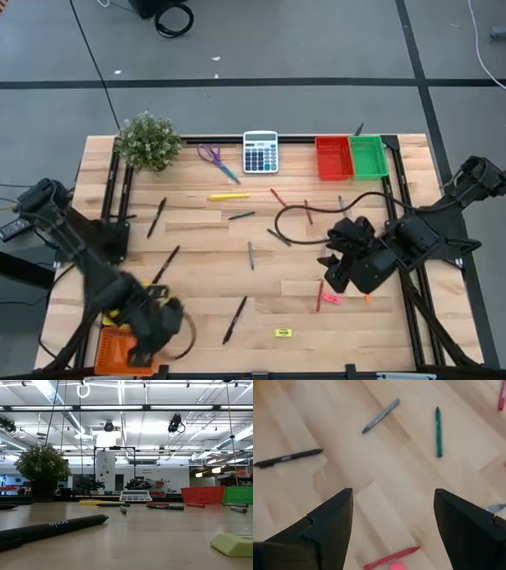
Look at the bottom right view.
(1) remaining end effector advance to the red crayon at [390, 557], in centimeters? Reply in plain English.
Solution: 15.1 centimeters ahead.
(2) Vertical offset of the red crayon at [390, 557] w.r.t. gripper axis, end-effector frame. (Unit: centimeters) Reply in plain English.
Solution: 19.1 centimeters down in the wrist view.
